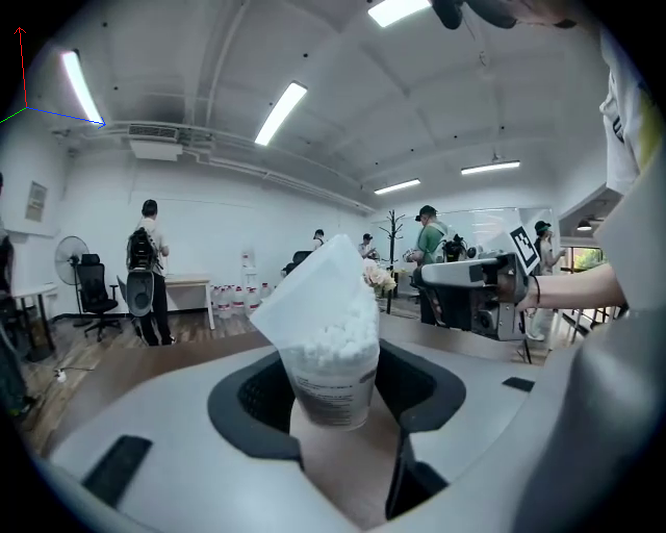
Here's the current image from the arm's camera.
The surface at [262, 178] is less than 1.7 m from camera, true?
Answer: No.
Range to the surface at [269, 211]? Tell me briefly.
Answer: Maybe 3.11 m.
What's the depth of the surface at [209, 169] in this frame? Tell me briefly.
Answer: Estimated at 2.23 m.
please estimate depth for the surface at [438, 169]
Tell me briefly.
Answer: Close to 3.44 m.
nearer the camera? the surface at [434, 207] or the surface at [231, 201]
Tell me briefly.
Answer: The surface at [231, 201] is nearer the lens.
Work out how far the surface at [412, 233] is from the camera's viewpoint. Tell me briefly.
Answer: I'd estimate 4.28 m.
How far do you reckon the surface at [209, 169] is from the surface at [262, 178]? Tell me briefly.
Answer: Best guess: 1.06 m.
